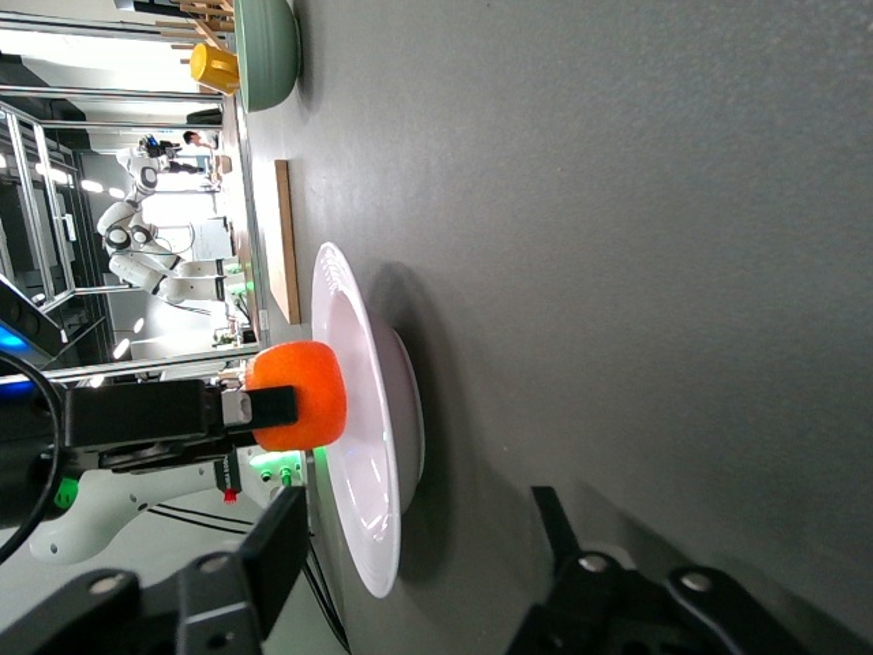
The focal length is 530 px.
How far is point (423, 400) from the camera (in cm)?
29.9
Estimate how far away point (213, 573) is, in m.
0.108
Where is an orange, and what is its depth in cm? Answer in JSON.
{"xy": [300, 396], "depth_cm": 32.9}
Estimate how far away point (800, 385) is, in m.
0.099
